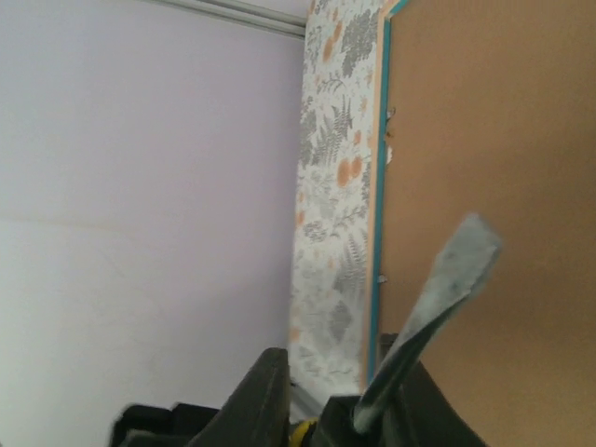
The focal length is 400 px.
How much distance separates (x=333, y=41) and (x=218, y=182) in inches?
12.80

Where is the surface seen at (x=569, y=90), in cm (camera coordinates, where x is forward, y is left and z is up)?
(23.5, -16.4, 8.0)

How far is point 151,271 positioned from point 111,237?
0.089 m

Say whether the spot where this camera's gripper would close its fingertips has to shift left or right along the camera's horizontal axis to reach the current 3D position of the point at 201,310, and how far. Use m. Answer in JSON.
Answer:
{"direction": "left", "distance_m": 0.181}

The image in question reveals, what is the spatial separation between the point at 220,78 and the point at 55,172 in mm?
340

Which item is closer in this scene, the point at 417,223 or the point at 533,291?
the point at 533,291

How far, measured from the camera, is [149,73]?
74.1 centimetres

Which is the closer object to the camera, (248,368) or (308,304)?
(308,304)

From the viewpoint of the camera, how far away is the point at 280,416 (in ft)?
0.245

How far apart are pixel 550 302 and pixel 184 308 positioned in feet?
2.035

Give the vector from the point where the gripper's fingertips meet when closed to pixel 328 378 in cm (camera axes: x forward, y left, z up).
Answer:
(45.7, -3.8, -18.1)

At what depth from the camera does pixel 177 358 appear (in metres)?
0.721

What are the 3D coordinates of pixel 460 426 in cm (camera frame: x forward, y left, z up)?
(5.6, -2.3, -2.9)

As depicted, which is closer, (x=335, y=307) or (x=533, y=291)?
(x=533, y=291)

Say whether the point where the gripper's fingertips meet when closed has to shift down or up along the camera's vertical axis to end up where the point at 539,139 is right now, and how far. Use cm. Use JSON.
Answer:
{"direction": "up", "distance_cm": 8.9}

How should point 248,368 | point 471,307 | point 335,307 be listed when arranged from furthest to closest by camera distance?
point 248,368
point 335,307
point 471,307

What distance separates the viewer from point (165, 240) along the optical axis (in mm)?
728

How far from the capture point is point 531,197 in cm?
25.4

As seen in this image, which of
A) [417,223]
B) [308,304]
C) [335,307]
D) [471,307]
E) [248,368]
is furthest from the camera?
[248,368]

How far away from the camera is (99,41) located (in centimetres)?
71.7

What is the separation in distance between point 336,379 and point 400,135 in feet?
1.073

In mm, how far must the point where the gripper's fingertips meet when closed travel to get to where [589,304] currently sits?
196

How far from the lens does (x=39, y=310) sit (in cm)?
66.0

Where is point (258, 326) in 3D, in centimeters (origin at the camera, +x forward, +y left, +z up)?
(76.8, 7.5, -19.7)

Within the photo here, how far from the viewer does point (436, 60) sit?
14.30 inches

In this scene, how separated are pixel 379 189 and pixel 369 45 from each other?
213 millimetres

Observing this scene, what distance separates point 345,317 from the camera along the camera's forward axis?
518 mm
